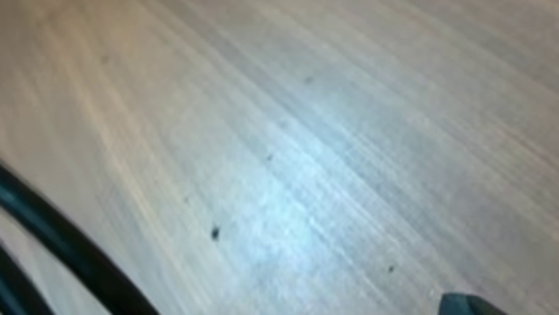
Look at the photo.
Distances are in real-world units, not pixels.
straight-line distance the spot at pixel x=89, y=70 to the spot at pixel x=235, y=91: 16.4 cm.
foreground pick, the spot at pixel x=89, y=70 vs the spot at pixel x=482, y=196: The spot at pixel x=482, y=196.
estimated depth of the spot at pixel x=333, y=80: 49.8 cm.
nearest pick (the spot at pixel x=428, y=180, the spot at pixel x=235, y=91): The spot at pixel x=428, y=180.
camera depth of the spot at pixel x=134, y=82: 56.0 cm.
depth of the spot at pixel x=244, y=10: 57.3 cm.
